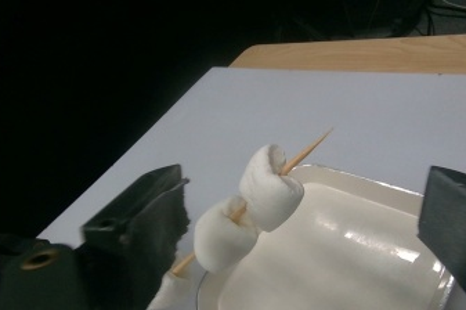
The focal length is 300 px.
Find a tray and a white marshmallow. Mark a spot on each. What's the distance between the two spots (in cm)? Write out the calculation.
Tray: pixel (342, 273), depth ≈ 20.6 cm
White marshmallow: pixel (224, 241), depth ≈ 11.2 cm
Gap in the image plane ≈ 8.0 cm
Depth gap = 20.6 - 11.2 = 9.4 cm
Total distance = √(gap in the image plane² + depth gap²) = √(8.0² + 9.4²) = 12.3 cm
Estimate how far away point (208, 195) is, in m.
0.325
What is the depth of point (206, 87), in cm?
50.0
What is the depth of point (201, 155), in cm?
38.1
